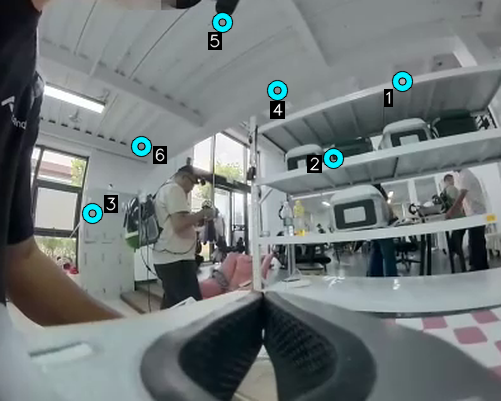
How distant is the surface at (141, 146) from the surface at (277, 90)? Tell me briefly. Best guess: 3.31 m.
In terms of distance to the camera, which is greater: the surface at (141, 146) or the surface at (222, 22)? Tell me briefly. The surface at (141, 146), I'd say.
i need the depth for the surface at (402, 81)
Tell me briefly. 0.89 m.
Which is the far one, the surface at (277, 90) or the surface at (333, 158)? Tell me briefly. The surface at (277, 90) is more distant.
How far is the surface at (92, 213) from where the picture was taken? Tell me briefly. About 2.86 m.
